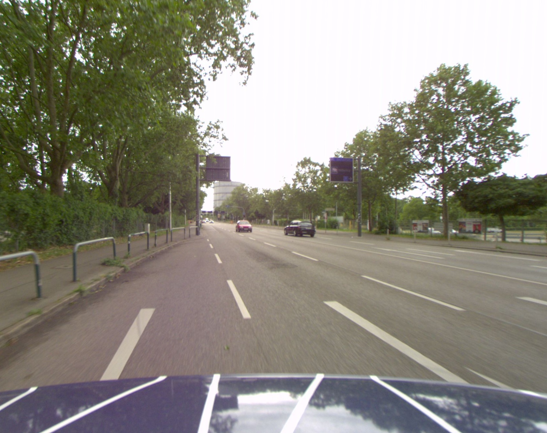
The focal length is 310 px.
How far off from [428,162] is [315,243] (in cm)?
1425

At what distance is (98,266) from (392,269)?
924 cm

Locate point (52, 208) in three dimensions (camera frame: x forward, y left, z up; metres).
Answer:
(11.30, 9.31, 0.36)

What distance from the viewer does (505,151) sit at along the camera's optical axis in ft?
81.3

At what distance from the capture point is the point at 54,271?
8081 millimetres

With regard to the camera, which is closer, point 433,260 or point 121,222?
point 433,260

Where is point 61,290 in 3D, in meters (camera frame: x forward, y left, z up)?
(6.11, 4.82, -1.68)

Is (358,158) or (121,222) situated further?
(358,158)

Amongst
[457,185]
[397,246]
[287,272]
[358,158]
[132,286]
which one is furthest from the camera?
[358,158]

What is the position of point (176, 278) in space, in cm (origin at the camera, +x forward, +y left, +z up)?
(838, 286, -179)

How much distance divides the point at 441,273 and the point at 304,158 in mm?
46287

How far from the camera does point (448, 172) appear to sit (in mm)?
26154

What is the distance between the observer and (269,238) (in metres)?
23.5

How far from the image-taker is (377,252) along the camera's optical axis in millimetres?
14769

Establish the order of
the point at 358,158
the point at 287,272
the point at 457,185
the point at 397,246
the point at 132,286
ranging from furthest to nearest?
the point at 358,158 → the point at 457,185 → the point at 397,246 → the point at 287,272 → the point at 132,286

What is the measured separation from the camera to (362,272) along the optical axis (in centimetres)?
940

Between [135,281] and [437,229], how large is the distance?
28123 mm

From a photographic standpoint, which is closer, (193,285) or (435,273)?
(193,285)

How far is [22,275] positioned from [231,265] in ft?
20.3

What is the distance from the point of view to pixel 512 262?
1317cm

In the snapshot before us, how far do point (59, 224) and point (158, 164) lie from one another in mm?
15199

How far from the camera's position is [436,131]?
24.9 meters

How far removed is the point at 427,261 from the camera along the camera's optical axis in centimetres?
1221
